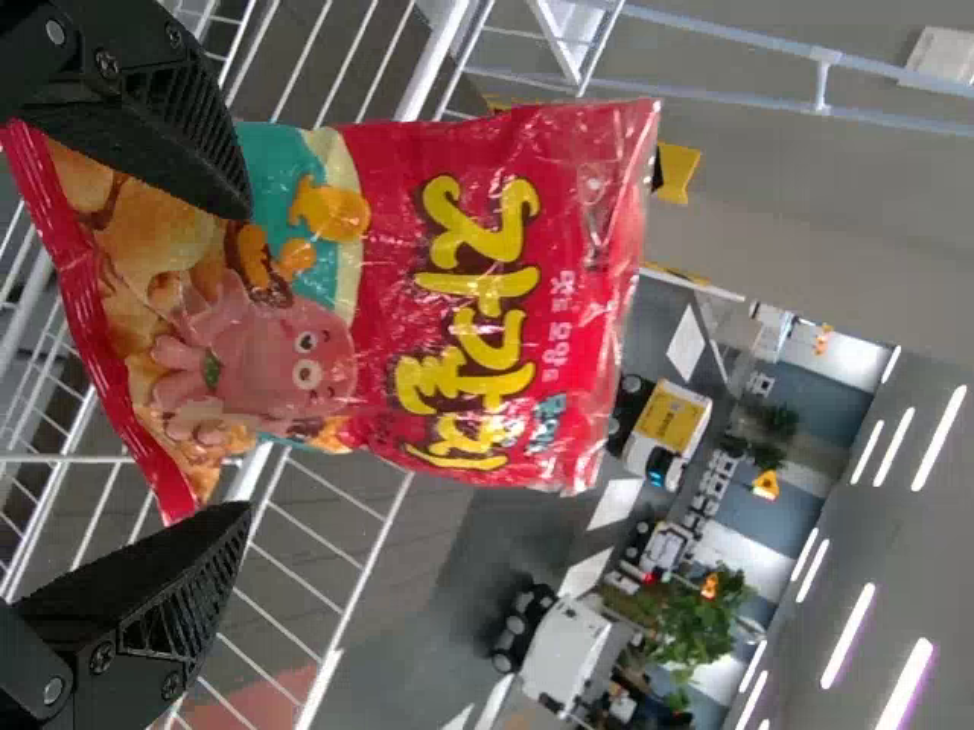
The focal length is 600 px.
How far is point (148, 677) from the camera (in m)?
0.118
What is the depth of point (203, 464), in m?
0.240
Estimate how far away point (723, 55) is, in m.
1.319
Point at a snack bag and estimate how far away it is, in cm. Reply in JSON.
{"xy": [417, 300], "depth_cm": 20.9}
